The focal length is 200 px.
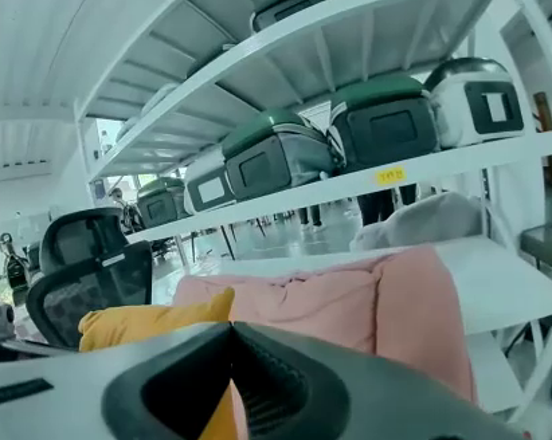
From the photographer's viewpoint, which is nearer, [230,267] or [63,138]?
[230,267]

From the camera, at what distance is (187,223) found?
0.637 meters

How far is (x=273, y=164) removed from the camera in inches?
22.19

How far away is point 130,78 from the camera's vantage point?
2.574 ft

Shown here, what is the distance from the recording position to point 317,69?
2.205 feet

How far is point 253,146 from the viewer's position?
23.05 inches

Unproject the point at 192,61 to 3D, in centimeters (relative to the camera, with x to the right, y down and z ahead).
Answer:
(-41.0, -87.4, 87.8)

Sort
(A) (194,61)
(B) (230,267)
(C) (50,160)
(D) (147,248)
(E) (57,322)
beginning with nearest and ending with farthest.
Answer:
1. (E) (57,322)
2. (D) (147,248)
3. (A) (194,61)
4. (B) (230,267)
5. (C) (50,160)

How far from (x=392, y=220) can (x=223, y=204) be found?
0.828 metres

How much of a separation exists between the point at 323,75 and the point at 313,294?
0.813 m

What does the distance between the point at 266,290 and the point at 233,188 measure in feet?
1.259

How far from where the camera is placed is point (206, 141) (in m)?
1.091

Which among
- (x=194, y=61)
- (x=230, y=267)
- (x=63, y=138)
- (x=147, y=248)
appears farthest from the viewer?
(x=63, y=138)

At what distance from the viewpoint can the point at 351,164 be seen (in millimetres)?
541

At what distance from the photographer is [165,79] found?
3.069ft

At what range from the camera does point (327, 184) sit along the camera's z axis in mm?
464

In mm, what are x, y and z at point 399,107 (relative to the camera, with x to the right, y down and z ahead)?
(330, -287, 471)

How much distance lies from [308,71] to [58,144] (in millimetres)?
3841

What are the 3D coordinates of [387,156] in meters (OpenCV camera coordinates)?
(0.294, -0.165, 0.505)

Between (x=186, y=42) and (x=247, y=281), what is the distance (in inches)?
43.05

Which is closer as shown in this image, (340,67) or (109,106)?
(340,67)

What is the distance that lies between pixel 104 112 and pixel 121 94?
7.83 inches

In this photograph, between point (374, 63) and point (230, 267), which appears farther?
point (230, 267)
